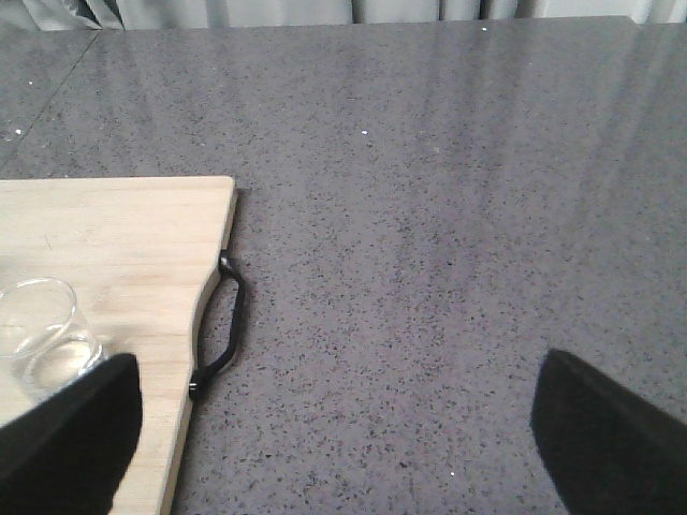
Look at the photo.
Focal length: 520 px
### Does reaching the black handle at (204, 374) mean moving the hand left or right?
Left.

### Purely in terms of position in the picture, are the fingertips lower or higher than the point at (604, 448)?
Higher.

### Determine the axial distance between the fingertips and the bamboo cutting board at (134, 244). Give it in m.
0.258 m.

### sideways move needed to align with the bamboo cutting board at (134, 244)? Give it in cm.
Left: 14.9 cm.

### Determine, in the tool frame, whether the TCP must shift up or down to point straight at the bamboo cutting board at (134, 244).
Down.

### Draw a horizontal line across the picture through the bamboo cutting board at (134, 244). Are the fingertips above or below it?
Below.

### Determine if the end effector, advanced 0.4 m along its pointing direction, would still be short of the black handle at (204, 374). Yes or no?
No.

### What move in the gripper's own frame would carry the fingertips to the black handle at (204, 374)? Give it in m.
Left: 0.082 m, down: 0.107 m and forward: 0.164 m.

